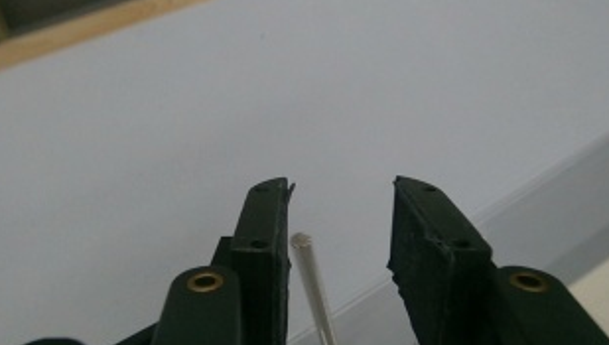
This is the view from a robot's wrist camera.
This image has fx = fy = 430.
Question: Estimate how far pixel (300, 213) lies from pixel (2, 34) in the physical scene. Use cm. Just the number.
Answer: 129.2

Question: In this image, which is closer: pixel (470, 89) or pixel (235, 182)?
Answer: pixel (235, 182)

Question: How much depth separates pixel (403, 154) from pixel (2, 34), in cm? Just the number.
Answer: 91.3

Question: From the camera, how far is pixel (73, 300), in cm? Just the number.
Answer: 17.8

